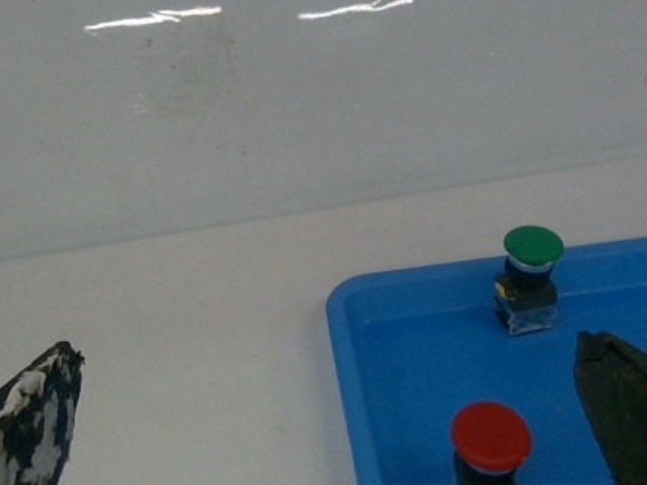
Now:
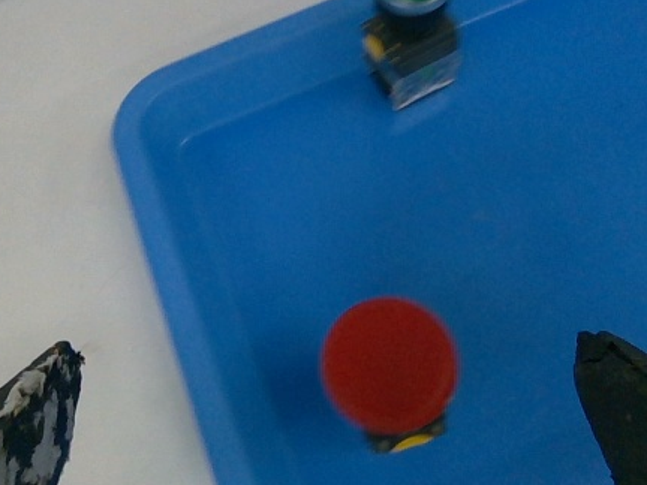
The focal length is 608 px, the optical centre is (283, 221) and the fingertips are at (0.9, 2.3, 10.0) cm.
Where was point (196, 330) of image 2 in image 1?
[365, 427]
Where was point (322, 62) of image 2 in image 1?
[465, 296]
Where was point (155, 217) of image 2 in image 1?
[347, 354]
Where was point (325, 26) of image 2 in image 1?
[470, 274]
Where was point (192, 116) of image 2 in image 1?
[375, 307]
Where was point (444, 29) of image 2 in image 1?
[548, 287]
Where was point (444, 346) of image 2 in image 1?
[524, 430]
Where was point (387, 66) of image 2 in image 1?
[506, 303]
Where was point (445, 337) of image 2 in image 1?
[526, 426]
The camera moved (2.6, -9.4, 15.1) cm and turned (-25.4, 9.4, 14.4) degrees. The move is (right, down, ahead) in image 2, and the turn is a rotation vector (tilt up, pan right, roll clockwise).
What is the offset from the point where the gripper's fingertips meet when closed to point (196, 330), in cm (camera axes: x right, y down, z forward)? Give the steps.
Match in image 1: (365, 427)
Lens distortion: small
With the camera's turn undone = (365, 427) rotated by (25.4, -9.4, -14.4) degrees = (276, 138)
Disparity in y = 138 - 330 = -192 px
Pixels from centre = 138 - 221 = -83 px
Depth = (focal length * move down - pixels from centre * move ahead) / disparity = (608 * (-9.4) - (-83) * 15.1) / (-192) = (-5715.2 - (-1253.3)) / (-192) = -4461.9 / (-192) = 23.2 cm
Right of the camera = (x - centre x) * depth / focal length = (196 - 283) * 23.2 / 608 = -3.3 cm
Down from the camera = (y - centre y) * depth / focal length = (330 - 221) * 23.2 / 608 = 4.2 cm
From the fingertips = (right, down, depth) - fingertips = (-3.3, 4.2, 23.2) - (0.9, 2.3, 10.0) = (-4.2, 1.9, 13.2) cm
Would closing now pinch that exact spot? no
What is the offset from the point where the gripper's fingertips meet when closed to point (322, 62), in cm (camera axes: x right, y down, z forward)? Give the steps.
Match in image 1: (465, 296)
Lens distortion: small
With the camera's turn undone = (465, 296) rotated by (25.4, -9.4, -14.4) degrees = (346, -14)
Disparity in y = -14 - 62 = -76 px
Pixels from centre = -14 - 221 = -235 px
Depth = (focal length * move down - pixels from centre * move ahead) / disparity = (608 * (-9.4) - (-235) * 15.1) / (-76) = (-5715.2 - (-3548.5)) / (-76) = -2166.7 / (-76) = 28.5 cm
Right of the camera = (x - centre x) * depth / focal length = (322 - 283) * 28.5 / 608 = 1.8 cm
Down from the camera = (y - centre y) * depth / focal length = (62 - 221) * 28.5 / 608 = -7.5 cm
From the fingertips = (right, down, depth) - fingertips = (1.8, -7.5, 28.5) - (0.9, 2.3, 10.0) = (0.9, -9.8, 18.5) cm
Would closing now pinch that exact spot? no
